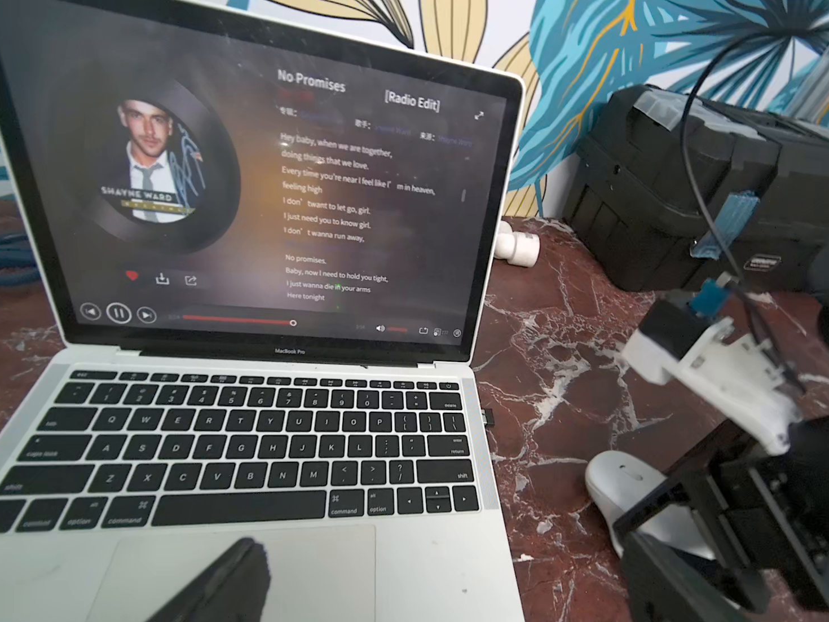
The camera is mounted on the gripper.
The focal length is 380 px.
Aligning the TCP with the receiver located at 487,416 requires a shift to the right.
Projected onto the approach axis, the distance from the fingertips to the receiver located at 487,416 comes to 183 millimetres.
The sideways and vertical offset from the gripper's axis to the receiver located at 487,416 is 35 millimetres right and 104 millimetres down.
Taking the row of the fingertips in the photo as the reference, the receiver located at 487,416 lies above it.
